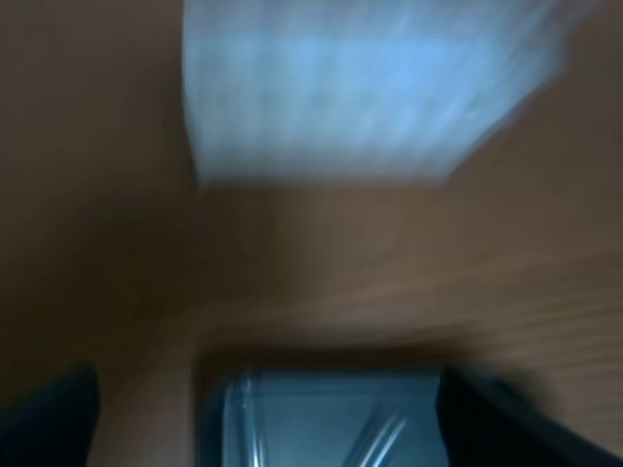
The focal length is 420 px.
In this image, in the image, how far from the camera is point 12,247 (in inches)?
10.52

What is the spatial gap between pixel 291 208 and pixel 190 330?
111 millimetres

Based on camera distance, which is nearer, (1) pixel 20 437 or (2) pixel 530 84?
(1) pixel 20 437

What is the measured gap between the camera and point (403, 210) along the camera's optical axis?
0.321 meters

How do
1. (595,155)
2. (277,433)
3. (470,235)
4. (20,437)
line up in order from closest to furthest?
(20,437) < (277,433) < (470,235) < (595,155)

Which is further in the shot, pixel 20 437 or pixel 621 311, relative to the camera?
pixel 621 311

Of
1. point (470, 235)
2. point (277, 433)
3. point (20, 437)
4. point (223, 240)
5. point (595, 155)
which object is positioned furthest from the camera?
point (595, 155)

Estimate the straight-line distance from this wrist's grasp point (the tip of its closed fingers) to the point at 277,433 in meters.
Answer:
0.191

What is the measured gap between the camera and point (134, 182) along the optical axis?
0.961 ft

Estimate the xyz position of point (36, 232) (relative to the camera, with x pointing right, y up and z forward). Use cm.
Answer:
(-19.1, 0.0, 27.3)

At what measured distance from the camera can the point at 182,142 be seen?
30.7 cm

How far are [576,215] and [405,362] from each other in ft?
0.587

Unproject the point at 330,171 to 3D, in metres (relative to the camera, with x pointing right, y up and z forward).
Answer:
(0.013, 0.045, 0.312)

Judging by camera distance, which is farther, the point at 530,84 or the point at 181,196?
the point at 530,84

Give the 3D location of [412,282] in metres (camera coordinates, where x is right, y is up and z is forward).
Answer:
(0.070, -0.035, 0.307)

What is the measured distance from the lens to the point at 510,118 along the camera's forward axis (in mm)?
356

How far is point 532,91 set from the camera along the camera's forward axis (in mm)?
366

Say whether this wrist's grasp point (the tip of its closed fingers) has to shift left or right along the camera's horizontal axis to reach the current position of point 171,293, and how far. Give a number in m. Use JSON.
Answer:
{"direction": "left", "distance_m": 0.085}

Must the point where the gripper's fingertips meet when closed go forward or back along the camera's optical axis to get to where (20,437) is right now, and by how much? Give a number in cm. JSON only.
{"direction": "back", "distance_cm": 2.9}

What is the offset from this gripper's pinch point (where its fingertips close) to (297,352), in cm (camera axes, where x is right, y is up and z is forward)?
(0.1, -4.3, 18.4)

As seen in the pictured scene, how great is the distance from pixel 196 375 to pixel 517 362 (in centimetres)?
21.8

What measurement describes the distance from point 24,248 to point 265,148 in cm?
18.0

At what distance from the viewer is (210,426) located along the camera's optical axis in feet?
0.849

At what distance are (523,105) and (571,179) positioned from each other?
7.0cm

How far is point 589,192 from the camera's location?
0.349 meters

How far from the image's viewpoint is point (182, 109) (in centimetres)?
31.3

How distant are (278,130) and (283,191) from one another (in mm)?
60
